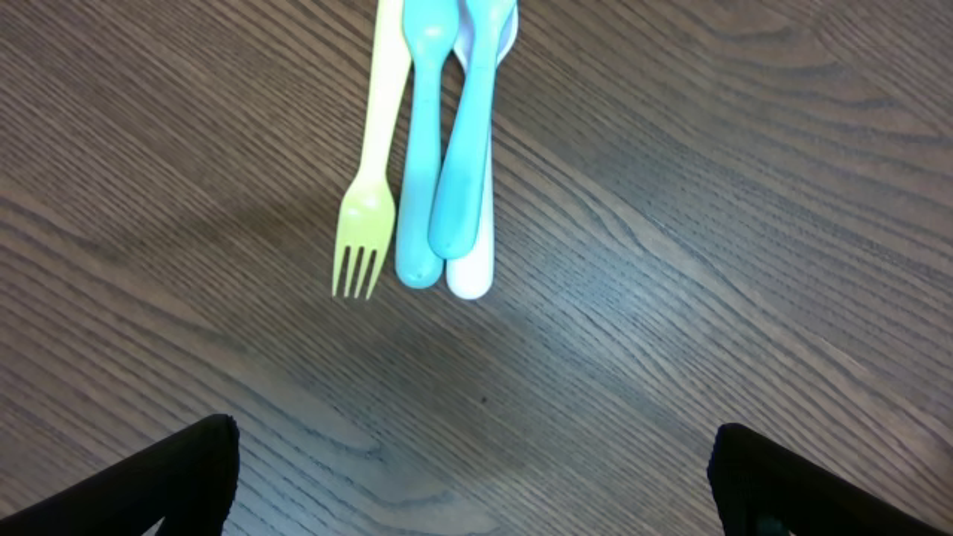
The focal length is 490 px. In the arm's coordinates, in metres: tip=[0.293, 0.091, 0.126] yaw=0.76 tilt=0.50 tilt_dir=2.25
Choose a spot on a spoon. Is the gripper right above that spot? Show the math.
Spoon: pixel (471, 268)
Spot straight below the gripper: (463, 353)
Error right in the image ≈ 0.003 m
Error up in the image ≈ 0.040 m
Image right, in the arm's axes = (cos(yaw), sin(yaw)) = (cos(0.76), sin(0.76)) = (0.725, 0.689)
Image up, in the arm's axes = (-sin(yaw), cos(yaw)) = (-0.689, 0.725)
Move = error right × image right + error up × image up = 0.003 × (0.725, 0.689) + 0.040 × (-0.689, 0.725) = (-0.025, 0.031) m
New position = tip + move = (0.293, 0.091) + (-0.025, 0.031) = (0.268, 0.122) m
Distance to move = √((-0.025)² + 0.031²) = 0.040 m
Lined up (within 0.02 m)? 0.040 ≥ 0.02, so no
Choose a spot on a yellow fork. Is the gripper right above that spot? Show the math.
Yellow fork: pixel (365, 218)
Spot straight below the gripper: (463, 353)
Error right in the image ≈ -0.045 m
Error up in the image ≈ 0.063 m
Image right, in the arm's axes = (cos(yaw), sin(yaw)) = (cos(0.76), sin(0.76)) = (0.725, 0.689)
Image up, in the arm's axes = (-sin(yaw), cos(yaw)) = (-0.689, 0.725)
Move = error right × image right + error up × image up = -0.045 × (0.725, 0.689) + 0.063 × (-0.689, 0.725) = (-0.076, 0.015) m
New position = tip + move = (0.293, 0.091) + (-0.076, 0.015) = (0.217, 0.106) m
Distance to move = √((-0.076)² + 0.015²) = 0.077 m
Lined up (within 0.02 m)? 0.077 ≥ 0.02, so no
